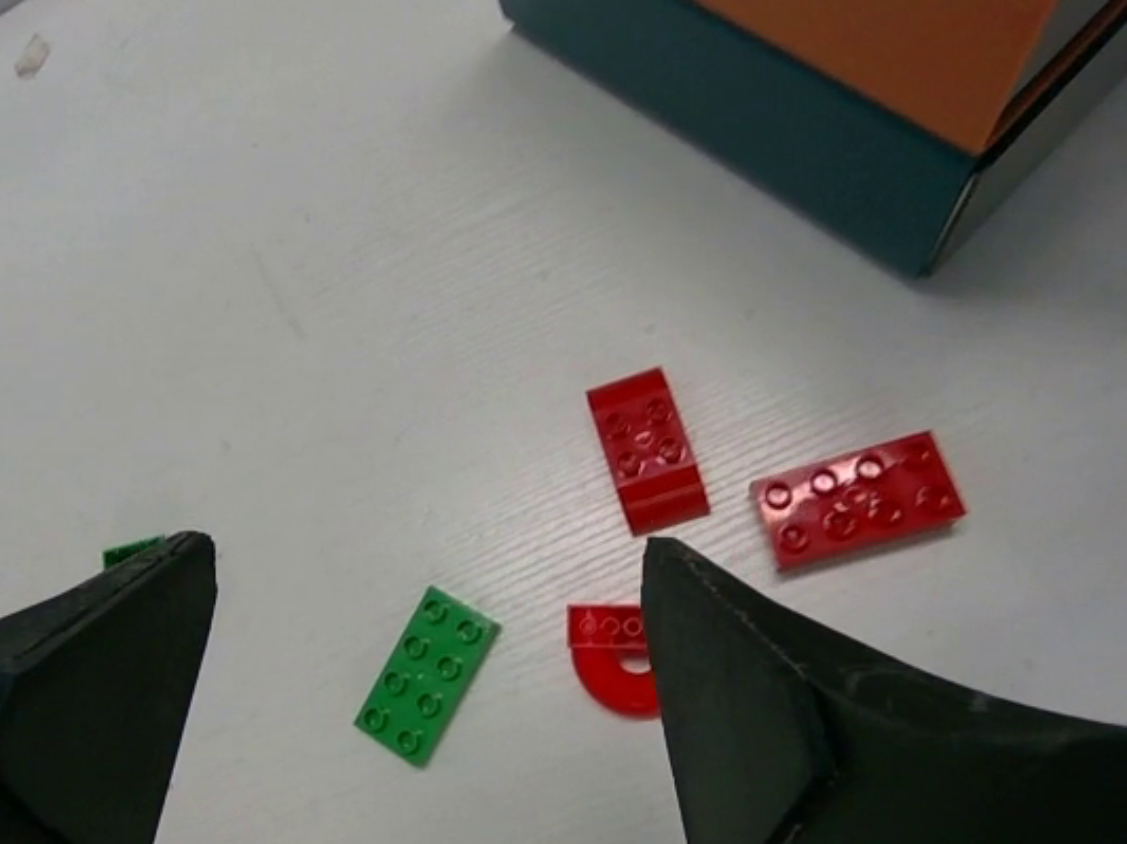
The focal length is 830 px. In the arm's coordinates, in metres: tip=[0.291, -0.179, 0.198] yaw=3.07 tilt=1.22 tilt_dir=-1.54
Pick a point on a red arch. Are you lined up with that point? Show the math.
Red arch: at (616, 654)
Spot straight below the gripper: (562, 648)
Gap right in the picture ~ 0.019 m
Gap up in the picture ~ -0.003 m
Picture right, in the arm's axes = (cos(yaw), sin(yaw)) = (cos(3.07), sin(3.07)) = (-0.997, 0.072)
Picture up, in the arm's axes = (-sin(yaw), cos(yaw)) = (-0.072, -0.997)
Move = gap right * picture right + gap up * picture up = 0.019 * (-0.997, 0.072) + (-0.003) * (-0.072, -0.997) = (-0.019, 0.004) m
Goal = tip + move = (0.291, -0.179) + (-0.019, 0.004) = (0.272, -0.175) m
Distance to move = sqrt((-0.019)**2 + 0.004**2) = 0.019 m
Lined up (within 0.02 m)? 0.019 < 0.02, so yes
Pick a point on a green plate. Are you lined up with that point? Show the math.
Green plate: at (430, 675)
Spot straight below the gripper: (562, 648)
Gap right in the picture ~ -0.055 m
Gap up in the picture ~ -0.009 m
Picture right, in the arm's axes = (cos(yaw), sin(yaw)) = (cos(3.07), sin(3.07)) = (-0.997, 0.072)
Picture up, in the arm's axes = (-sin(yaw), cos(yaw)) = (-0.072, -0.997)
Move = gap right * picture right + gap up * picture up = -0.055 * (-0.997, 0.072) + (-0.009) * (-0.072, -0.997) = (0.055, 0.005) m
Goal = tip + move = (0.291, -0.179) + (0.055, 0.005) = (0.346, -0.174) m
Distance to move = sqrt(0.055**2 + 0.005**2) = 0.055 m
Lined up (within 0.02 m)? 0.055 >= 0.02, so no
